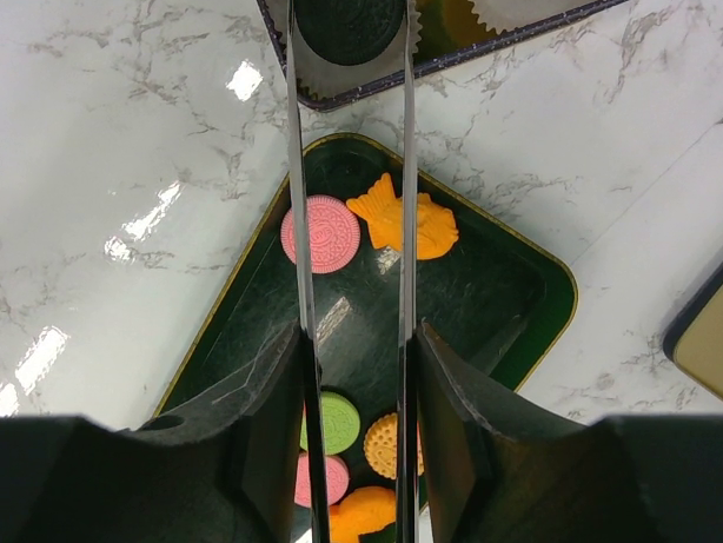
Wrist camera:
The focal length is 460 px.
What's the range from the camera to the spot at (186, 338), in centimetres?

I'd estimate 28.6 centimetres.

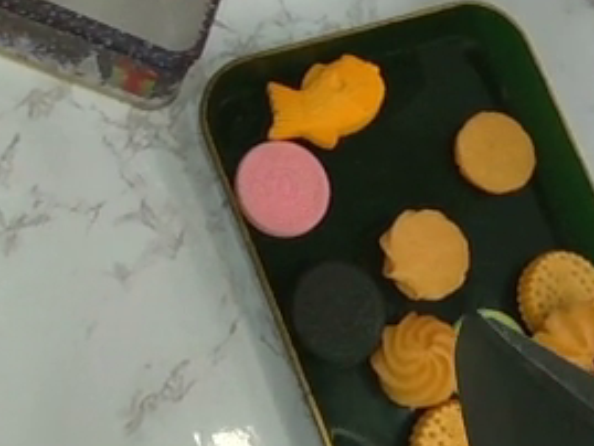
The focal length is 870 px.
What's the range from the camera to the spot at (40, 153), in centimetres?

I'd estimate 36.8 centimetres.

